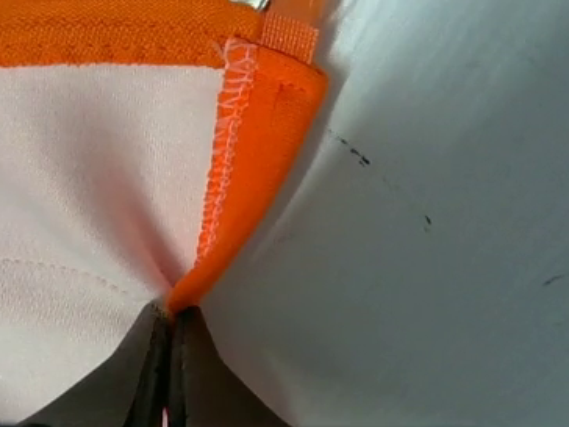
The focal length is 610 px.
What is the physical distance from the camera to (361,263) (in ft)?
0.46

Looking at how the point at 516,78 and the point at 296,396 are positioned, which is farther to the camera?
the point at 296,396

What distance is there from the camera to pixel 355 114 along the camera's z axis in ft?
0.42

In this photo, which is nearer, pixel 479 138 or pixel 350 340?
pixel 479 138

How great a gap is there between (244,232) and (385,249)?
0.03 m

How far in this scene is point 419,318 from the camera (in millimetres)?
142

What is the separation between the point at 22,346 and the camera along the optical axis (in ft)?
0.54

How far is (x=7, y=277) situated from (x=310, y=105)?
0.10m

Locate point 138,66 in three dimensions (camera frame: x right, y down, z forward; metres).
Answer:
(-0.031, -0.031, 0.127)

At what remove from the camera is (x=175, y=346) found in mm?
113

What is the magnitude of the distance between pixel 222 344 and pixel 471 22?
0.09 m

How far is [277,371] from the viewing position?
0.15 metres

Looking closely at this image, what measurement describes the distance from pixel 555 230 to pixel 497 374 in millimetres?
36

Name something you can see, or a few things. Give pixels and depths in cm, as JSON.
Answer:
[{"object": "orange hem", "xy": [241, 183], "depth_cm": 13.0}]

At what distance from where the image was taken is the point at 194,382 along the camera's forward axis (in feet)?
0.30

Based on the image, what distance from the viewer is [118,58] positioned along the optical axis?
0.417ft

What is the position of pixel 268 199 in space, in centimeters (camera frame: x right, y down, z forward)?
(-0.4, -0.3, 13.3)
